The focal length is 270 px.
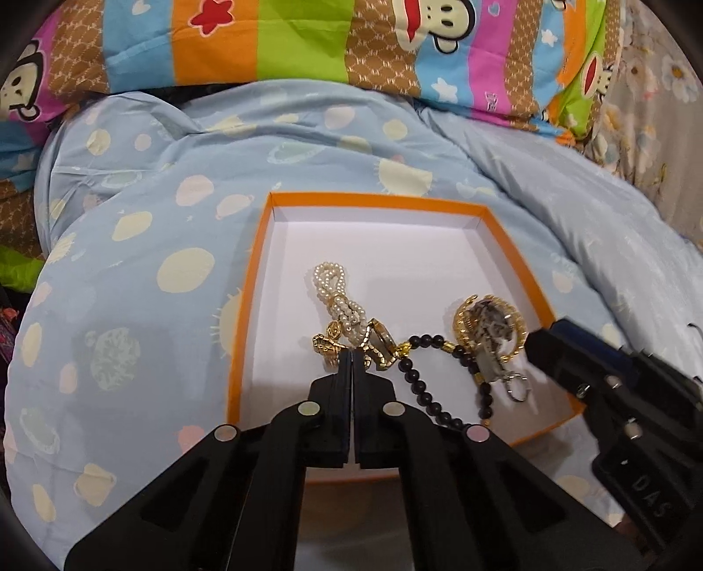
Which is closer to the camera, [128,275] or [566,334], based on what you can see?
[566,334]

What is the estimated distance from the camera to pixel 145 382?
125 mm

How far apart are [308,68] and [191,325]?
0.403 m

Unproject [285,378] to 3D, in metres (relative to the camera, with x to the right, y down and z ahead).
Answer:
(-0.037, 0.053, 0.143)

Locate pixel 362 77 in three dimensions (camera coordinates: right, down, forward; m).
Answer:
(0.019, -0.349, 0.356)

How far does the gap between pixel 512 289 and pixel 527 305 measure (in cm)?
2.2

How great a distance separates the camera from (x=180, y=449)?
0.346 feet

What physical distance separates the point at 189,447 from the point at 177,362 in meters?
0.054

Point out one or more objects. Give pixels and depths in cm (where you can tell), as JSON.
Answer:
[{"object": "pearl strand", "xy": [336, 297]}, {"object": "gold chain bracelet", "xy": [490, 323]}, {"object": "gold earring", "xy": [327, 345], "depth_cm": 15.0}, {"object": "blue planet-print bedspread", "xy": [132, 272], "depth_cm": 17.4}, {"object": "small ring", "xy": [519, 389]}, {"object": "gold watch", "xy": [382, 347], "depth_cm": 15.2}]

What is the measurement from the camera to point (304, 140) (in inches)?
11.72

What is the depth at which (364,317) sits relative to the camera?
16.1cm

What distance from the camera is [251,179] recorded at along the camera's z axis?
262 millimetres

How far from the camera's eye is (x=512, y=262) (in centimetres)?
20.2

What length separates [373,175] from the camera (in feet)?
0.907

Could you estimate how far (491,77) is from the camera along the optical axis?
0.418 meters

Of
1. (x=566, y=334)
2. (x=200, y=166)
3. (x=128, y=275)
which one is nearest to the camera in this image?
(x=566, y=334)

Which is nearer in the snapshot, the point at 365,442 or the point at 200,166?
the point at 365,442

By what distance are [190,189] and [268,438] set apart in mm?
284
